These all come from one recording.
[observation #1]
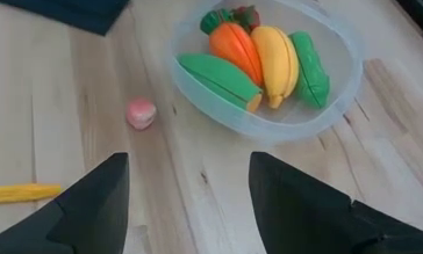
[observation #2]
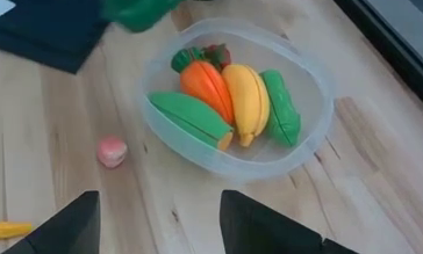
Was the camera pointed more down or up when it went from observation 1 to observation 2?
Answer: Up.
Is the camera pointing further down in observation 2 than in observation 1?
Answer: No.
